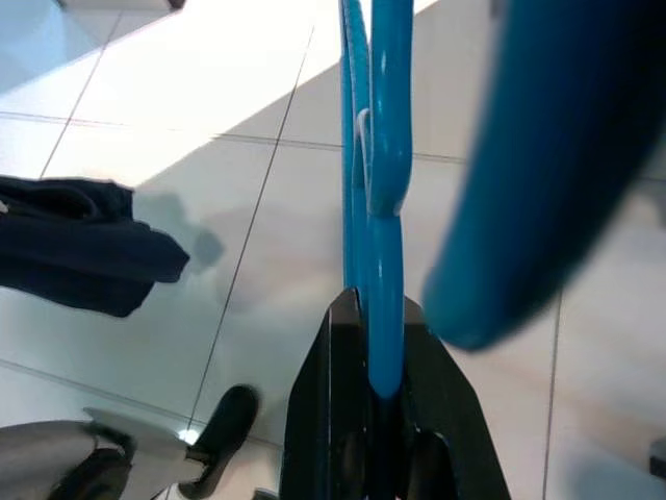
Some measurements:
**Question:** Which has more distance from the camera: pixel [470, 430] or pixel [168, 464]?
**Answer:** pixel [168, 464]

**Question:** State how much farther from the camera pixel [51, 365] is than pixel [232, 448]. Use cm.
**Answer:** 15.5

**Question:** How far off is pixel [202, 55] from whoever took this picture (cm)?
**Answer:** 97.3

